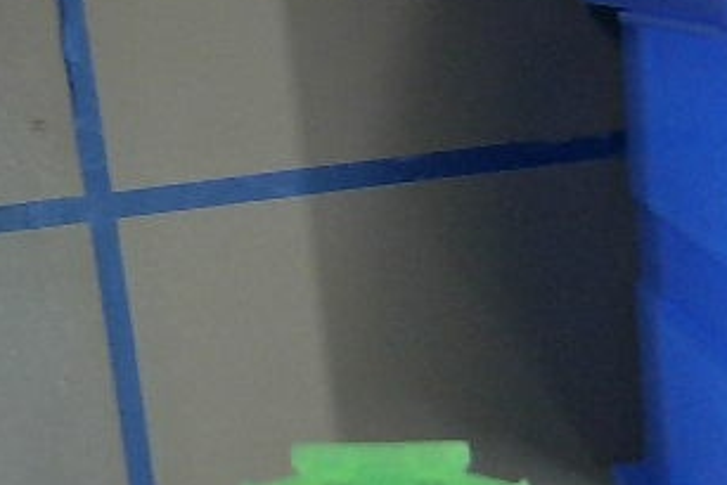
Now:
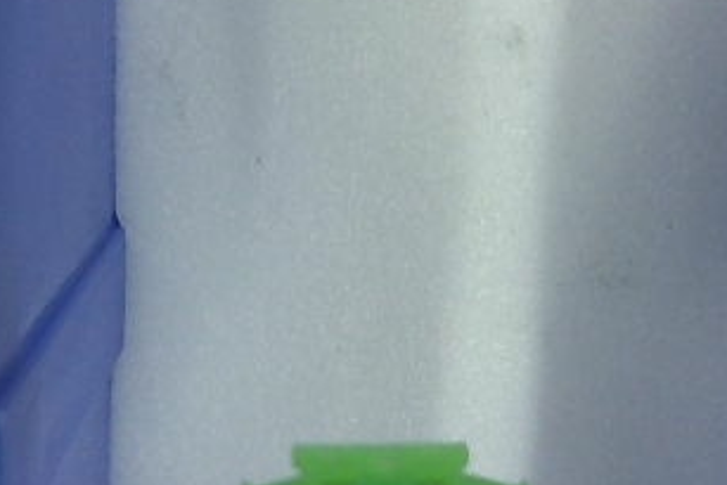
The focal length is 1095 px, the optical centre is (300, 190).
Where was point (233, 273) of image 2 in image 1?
out of view
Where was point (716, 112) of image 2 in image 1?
out of view
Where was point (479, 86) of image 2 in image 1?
out of view
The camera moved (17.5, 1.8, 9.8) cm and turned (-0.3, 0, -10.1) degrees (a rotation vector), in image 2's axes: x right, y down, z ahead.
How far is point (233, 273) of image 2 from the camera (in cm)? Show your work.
Match in image 1: out of view, so can't triangulate
Depth: about 30.4 cm
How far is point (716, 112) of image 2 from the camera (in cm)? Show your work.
Match in image 1: out of view, so can't triangulate
Depth: about 29.4 cm
